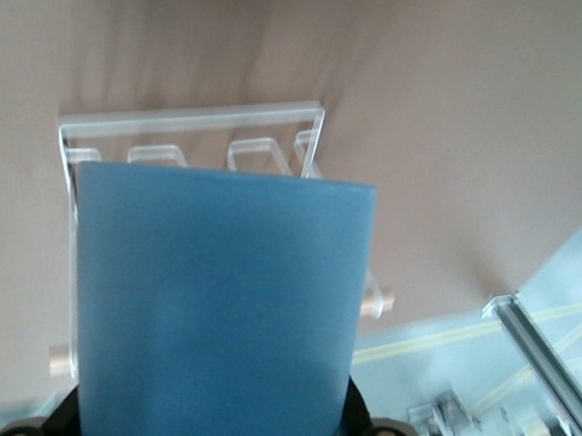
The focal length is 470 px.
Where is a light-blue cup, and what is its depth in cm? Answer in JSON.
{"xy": [219, 280], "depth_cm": 9.5}
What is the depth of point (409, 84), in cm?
43.8
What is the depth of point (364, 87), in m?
0.426
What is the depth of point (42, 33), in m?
0.314
